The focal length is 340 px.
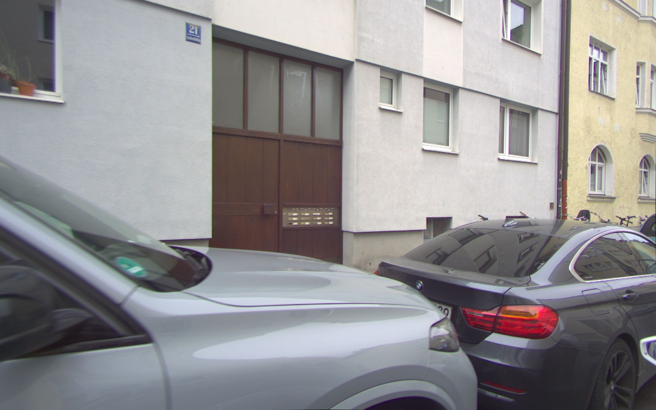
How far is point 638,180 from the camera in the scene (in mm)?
13742

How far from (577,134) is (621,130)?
10.4 ft

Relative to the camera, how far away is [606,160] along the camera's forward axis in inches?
456

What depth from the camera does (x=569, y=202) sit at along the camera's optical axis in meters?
10.3

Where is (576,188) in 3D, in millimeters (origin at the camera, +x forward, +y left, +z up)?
(10473, -7660, 568)

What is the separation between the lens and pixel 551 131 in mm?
9553

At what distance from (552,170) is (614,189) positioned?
4.28 m

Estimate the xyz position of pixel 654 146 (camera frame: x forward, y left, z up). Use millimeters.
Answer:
(13573, -13068, 2357)

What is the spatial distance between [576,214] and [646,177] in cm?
686

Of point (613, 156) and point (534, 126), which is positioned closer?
point (534, 126)

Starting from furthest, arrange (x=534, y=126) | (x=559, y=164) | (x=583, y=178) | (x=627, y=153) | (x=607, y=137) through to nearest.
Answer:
(x=627, y=153) > (x=607, y=137) > (x=583, y=178) > (x=559, y=164) > (x=534, y=126)

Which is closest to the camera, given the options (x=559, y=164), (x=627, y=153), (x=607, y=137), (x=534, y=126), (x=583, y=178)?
(x=534, y=126)

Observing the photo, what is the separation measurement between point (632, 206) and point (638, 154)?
2.05m

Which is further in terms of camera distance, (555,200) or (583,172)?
(583,172)

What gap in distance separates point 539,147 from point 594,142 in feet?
12.0

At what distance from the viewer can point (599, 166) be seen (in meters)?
11.7

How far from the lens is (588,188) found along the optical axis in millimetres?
11425

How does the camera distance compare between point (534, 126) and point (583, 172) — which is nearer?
point (534, 126)

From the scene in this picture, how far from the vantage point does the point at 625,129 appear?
12157 mm

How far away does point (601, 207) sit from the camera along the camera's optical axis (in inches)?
447

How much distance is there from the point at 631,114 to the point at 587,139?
12.0 ft

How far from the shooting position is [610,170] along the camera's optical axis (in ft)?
38.1

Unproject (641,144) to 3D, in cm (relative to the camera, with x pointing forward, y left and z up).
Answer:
(1291, -1192, 233)
